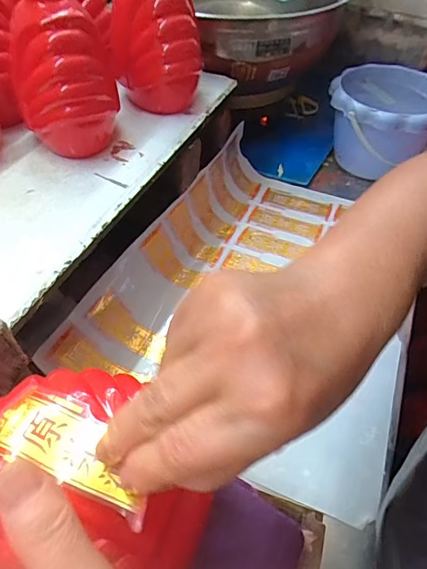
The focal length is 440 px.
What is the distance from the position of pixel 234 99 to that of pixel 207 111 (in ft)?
0.487

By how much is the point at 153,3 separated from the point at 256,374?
0.388 meters

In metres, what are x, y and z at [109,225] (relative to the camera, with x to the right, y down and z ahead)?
(-0.087, -0.050, 0.368)

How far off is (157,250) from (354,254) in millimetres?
285

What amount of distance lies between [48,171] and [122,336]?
0.173 m

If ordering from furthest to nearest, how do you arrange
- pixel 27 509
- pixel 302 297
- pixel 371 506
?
pixel 371 506
pixel 302 297
pixel 27 509

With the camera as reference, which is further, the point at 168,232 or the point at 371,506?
the point at 168,232

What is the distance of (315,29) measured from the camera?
557 millimetres

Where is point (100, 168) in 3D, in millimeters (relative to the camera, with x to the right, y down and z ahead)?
(-107, -110, 414)

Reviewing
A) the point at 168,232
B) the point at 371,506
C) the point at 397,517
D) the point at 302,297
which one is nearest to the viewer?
the point at 302,297

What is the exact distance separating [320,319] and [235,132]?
44.1 cm

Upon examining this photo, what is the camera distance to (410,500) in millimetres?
246

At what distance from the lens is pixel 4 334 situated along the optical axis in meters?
0.268

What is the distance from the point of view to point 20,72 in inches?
14.70

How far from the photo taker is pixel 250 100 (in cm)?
62.4

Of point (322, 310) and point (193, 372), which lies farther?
point (322, 310)

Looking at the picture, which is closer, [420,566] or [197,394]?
[197,394]

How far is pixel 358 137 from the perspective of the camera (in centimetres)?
56.9

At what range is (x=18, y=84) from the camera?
1.267 feet

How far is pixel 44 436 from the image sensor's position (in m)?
0.219

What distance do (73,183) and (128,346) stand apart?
164 millimetres

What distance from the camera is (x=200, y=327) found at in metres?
0.171

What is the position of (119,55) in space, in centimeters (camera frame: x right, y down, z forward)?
(-9.8, -23.8, 44.7)
